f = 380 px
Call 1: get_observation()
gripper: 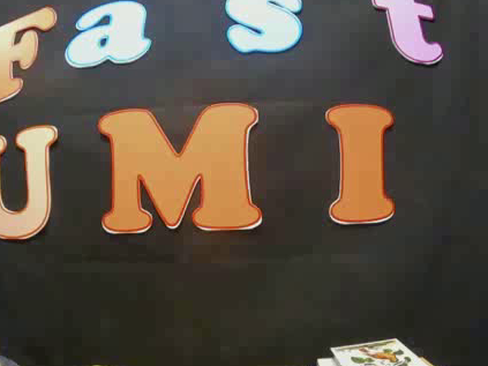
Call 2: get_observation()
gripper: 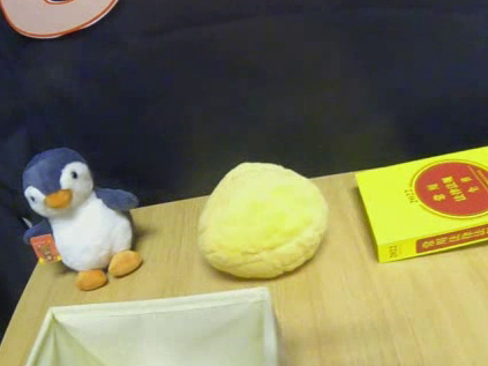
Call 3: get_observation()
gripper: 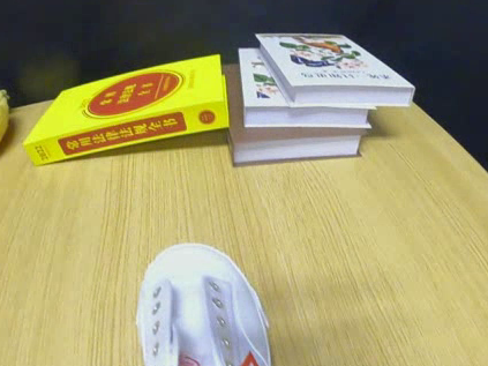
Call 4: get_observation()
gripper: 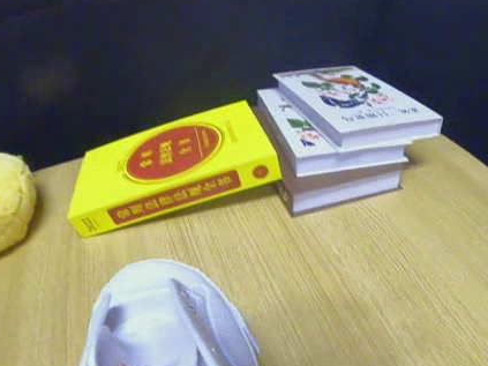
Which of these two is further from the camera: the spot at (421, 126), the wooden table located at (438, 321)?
The spot at (421, 126).
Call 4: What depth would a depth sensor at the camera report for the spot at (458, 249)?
0.371m.
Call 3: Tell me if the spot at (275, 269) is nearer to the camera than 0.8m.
Yes.
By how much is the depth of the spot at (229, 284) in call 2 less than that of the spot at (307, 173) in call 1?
0.354m.
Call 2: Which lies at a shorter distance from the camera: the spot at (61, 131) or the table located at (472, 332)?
The table located at (472, 332).
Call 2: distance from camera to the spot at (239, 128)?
0.692m.
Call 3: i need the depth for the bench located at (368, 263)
0.312m.
